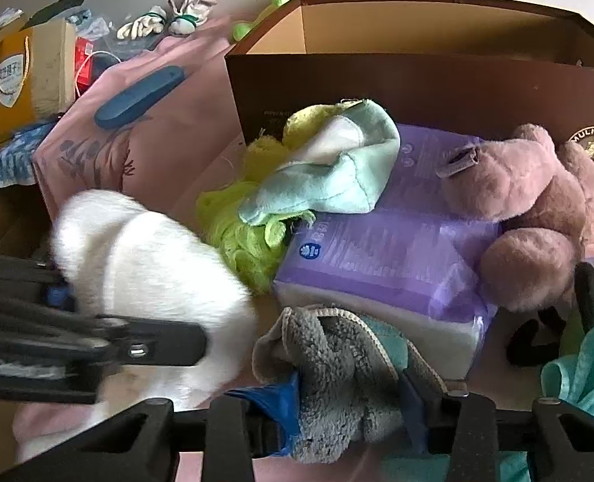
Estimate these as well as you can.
Camera-wise, the purple tissue pack at (x=381, y=256) or the brown cardboard box at (x=442, y=82), which is closer?
the purple tissue pack
Depth-wise, the yellow-green cloth at (x=241, y=227) or the spot at (x=212, y=467): which comes first?
the spot at (x=212, y=467)
In this picture, how far from the camera is the pale mint cloth at (x=336, y=171)?
7.5 in
Under 10 in from the camera, the mauve plush toy at (x=526, y=204)?
yes
How far is the grey cloth at (x=336, y=378) from where the picture was taken?
5.1 in
quick check: the spot at (x=233, y=220) or the spot at (x=555, y=249) closer to cam?
the spot at (x=555, y=249)
Which is farther out, the spot at (x=191, y=151) or the spot at (x=344, y=282)?
the spot at (x=191, y=151)
